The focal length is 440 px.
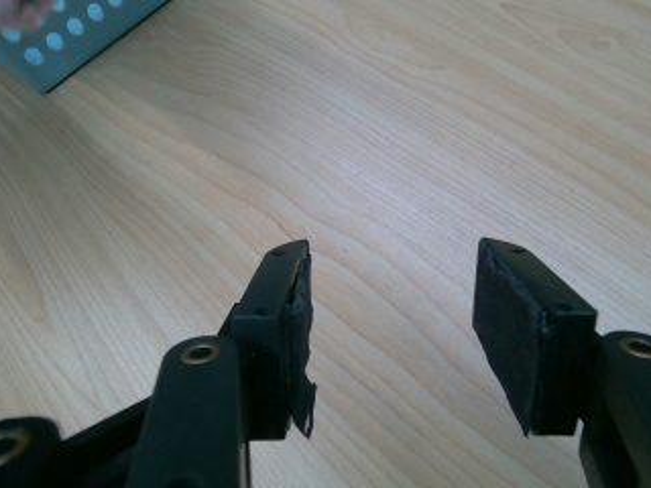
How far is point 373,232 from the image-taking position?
0.663 ft

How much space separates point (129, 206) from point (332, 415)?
0.489 feet

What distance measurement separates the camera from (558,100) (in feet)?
0.709

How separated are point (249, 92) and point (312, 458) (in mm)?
194

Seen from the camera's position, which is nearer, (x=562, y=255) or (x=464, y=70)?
(x=562, y=255)

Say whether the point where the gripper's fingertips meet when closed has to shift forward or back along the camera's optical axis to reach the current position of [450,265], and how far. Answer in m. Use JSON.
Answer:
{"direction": "forward", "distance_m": 0.077}

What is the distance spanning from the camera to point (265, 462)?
0.550 feet

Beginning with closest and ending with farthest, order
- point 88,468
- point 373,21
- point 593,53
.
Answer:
point 88,468, point 593,53, point 373,21

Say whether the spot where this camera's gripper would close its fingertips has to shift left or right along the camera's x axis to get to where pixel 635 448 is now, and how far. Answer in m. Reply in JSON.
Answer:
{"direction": "right", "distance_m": 0.022}

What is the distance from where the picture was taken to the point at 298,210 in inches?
8.47

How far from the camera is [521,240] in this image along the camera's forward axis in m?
0.187

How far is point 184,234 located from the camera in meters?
0.221

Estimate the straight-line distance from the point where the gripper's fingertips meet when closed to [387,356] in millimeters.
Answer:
76

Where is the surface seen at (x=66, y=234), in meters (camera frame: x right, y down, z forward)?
(-0.131, -0.005, 0.234)

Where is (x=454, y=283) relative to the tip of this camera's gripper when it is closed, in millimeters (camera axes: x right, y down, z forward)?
(38, 10, 73)

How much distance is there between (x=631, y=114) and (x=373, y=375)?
17.7 cm

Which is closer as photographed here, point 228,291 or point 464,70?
point 228,291

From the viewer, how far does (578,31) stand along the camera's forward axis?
0.768ft

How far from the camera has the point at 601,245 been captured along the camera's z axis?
0.592 ft

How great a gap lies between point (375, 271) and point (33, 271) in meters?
0.169

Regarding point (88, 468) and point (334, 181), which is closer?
point (88, 468)

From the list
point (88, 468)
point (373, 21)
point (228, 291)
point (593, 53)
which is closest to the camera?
point (88, 468)

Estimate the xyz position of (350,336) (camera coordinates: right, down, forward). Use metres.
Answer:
(0.011, 0.038, 0.183)

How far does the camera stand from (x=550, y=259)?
0.182 m

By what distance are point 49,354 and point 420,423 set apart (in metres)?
0.164

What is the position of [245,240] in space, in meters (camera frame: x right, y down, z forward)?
(-0.038, -0.001, 0.213)

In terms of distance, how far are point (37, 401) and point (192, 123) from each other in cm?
15.5
